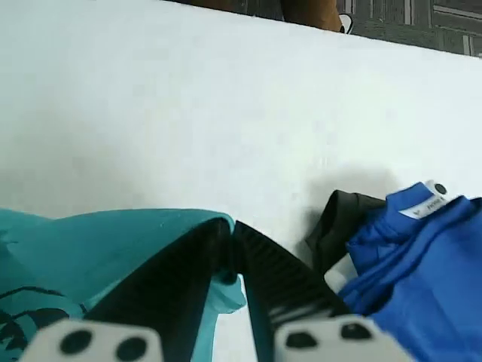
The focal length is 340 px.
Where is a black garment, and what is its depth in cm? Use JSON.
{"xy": [343, 215], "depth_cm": 29.5}
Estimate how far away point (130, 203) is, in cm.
31.7
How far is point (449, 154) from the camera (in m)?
0.356
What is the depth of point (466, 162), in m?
0.355
